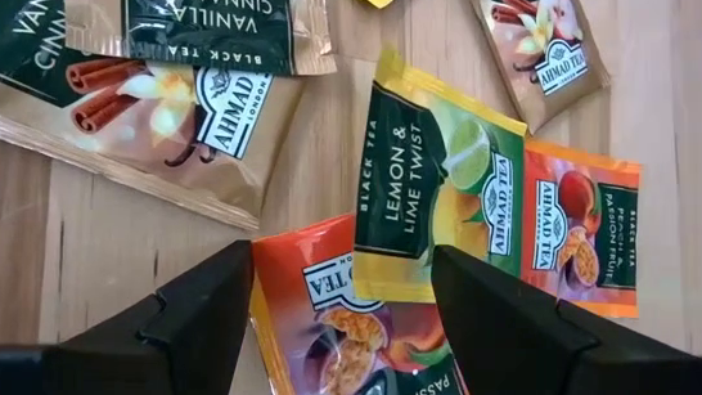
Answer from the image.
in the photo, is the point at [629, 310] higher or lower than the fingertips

The point at [629, 310] is lower in the photo.

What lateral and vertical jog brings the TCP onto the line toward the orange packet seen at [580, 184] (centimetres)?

About 9.7 centimetres right and 0.2 centimetres up.

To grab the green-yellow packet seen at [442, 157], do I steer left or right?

right

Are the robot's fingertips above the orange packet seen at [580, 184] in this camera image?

No.

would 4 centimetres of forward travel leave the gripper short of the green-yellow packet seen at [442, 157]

no

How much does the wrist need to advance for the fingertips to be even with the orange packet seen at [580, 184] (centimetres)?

6.1 centimetres forward.

